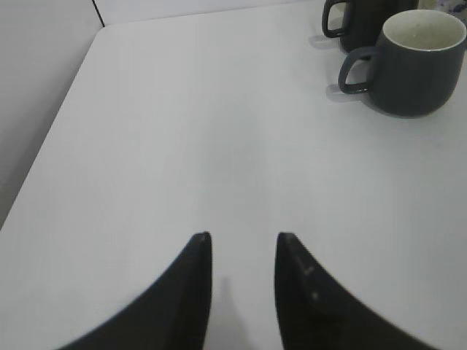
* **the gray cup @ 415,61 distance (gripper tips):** 305 mm
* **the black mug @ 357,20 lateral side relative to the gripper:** Right
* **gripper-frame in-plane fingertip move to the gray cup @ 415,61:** Right 166 mm, then up 43 mm
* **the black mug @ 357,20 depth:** 445 mm
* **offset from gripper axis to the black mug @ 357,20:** Right 148 mm, then up 79 mm
